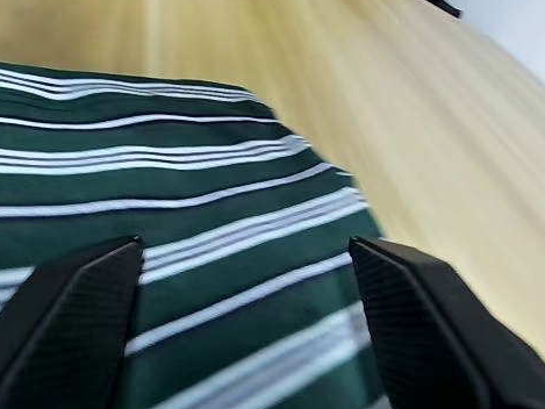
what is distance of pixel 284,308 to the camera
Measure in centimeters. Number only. 10.7
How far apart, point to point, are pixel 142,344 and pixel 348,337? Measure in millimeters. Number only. 61
